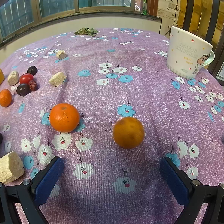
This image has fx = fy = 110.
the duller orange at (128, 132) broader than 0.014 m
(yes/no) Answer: yes
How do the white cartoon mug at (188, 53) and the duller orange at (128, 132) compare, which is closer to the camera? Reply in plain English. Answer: Of the white cartoon mug at (188, 53) and the duller orange at (128, 132), nearest the camera position is the duller orange.
